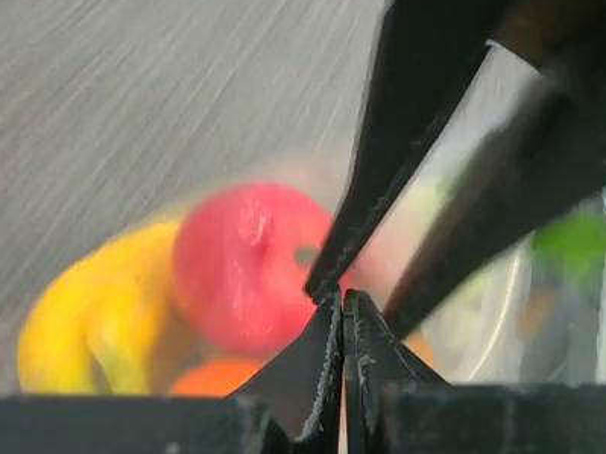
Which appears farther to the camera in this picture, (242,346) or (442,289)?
(242,346)

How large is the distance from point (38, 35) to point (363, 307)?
378 millimetres

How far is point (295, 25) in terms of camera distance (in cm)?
52.5

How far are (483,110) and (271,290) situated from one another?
1.368 ft

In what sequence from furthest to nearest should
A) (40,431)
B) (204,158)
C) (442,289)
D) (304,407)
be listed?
(204,158) > (442,289) > (304,407) > (40,431)

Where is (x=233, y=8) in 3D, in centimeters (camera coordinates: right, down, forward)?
(-5.8, -18.3, 50.6)

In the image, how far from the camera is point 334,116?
0.484 m

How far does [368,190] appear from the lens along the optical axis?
0.126 m

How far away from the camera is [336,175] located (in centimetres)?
45.2

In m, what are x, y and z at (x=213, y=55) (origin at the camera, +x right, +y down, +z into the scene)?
(-0.068, -0.133, 0.470)

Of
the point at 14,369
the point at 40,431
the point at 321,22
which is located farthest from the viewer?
the point at 321,22

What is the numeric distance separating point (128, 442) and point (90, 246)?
34.1 cm

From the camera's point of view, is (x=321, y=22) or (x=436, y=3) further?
(x=321, y=22)

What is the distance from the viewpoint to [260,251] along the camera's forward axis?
214 millimetres

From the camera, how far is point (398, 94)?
0.105 meters

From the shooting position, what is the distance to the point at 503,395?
34 mm

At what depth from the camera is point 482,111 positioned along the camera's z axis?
0.557 m

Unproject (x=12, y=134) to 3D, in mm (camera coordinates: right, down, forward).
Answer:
(-174, -56, 376)

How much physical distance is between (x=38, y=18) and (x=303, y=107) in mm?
195

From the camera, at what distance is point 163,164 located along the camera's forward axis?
40.3 centimetres

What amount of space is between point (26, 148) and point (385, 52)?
32.8 cm

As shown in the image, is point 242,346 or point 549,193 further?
point 242,346

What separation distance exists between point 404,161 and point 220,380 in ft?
0.410
